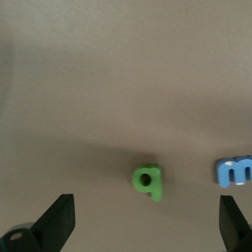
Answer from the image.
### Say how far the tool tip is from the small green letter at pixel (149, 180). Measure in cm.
5.5

